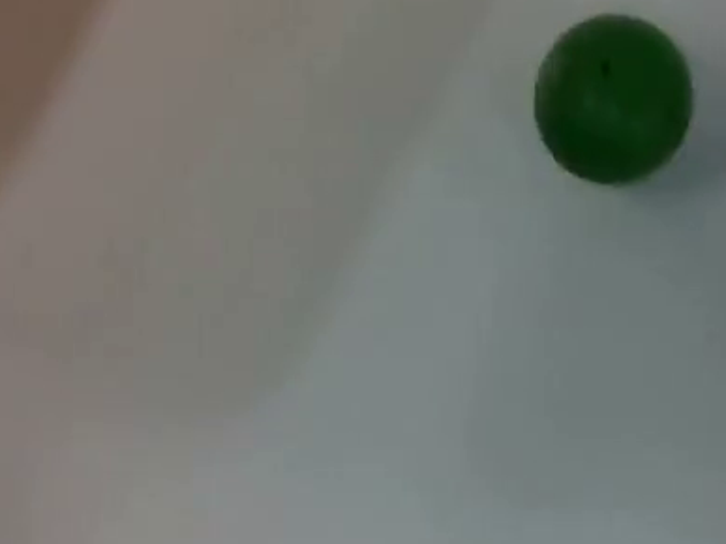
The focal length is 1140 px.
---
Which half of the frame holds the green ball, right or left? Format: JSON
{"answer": "right"}
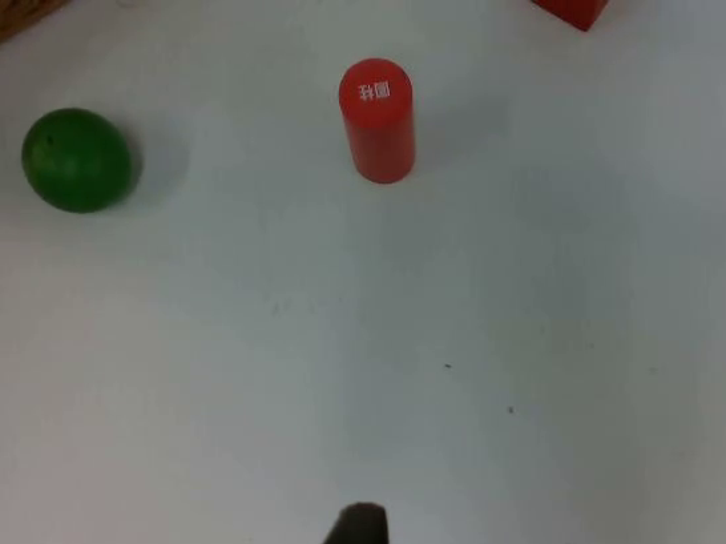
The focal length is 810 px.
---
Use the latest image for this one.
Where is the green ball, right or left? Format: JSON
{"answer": "left"}
